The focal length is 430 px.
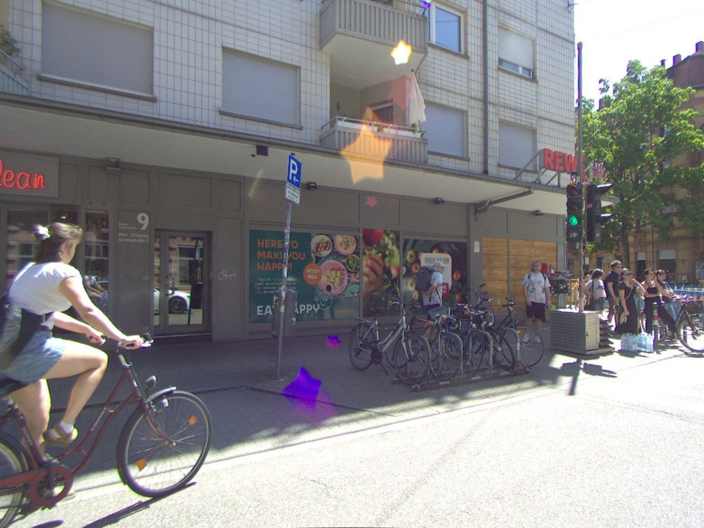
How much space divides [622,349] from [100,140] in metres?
10.3

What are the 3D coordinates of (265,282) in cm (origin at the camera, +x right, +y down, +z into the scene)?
(-190, 40, 950)

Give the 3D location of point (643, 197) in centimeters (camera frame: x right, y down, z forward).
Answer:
(2035, -449, 3034)

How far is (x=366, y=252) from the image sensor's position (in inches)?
425

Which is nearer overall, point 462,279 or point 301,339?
point 301,339

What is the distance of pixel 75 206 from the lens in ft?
25.9

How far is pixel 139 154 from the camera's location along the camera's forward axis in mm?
7917

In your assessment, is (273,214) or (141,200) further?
(273,214)

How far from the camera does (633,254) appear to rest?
131 feet

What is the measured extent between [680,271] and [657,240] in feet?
11.0

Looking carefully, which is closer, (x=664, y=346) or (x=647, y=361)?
(x=647, y=361)

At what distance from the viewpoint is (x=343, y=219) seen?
10.5 metres

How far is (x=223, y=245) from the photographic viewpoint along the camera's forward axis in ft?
29.7

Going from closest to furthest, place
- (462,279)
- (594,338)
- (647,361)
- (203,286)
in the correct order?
(647,361) < (594,338) < (203,286) < (462,279)

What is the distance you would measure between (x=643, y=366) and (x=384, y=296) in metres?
5.62

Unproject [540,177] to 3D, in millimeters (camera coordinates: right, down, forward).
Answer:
(5034, -2234, 11587)

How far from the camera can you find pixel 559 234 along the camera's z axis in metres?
14.8

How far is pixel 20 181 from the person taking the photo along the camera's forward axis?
23.8ft

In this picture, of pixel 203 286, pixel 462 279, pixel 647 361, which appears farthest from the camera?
pixel 462 279

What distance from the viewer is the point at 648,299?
979 centimetres

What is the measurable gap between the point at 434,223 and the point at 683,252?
33.1 meters

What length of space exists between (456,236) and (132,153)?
27.5 ft

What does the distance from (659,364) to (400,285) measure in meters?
5.71
